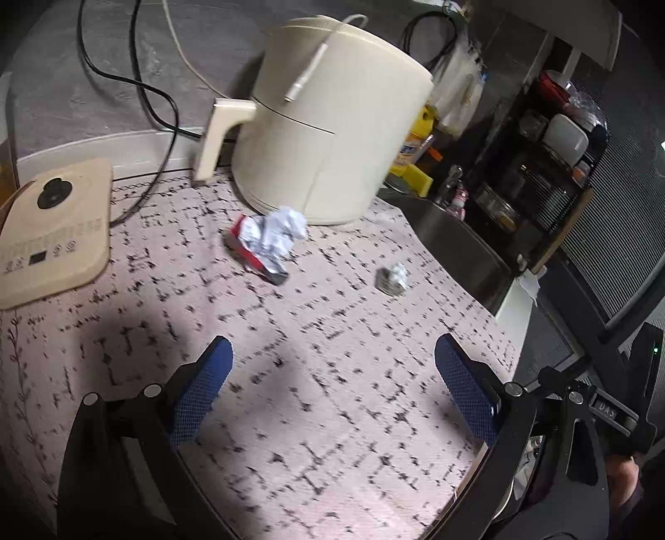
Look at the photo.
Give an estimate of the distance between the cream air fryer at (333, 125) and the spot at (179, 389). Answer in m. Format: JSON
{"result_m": 0.258}
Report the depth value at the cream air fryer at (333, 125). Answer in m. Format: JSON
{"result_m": 0.237}
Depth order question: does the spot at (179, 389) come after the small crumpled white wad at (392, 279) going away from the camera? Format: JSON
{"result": false}
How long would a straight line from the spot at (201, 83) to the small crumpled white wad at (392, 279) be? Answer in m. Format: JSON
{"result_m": 0.411}
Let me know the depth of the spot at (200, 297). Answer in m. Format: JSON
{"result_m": 0.209}
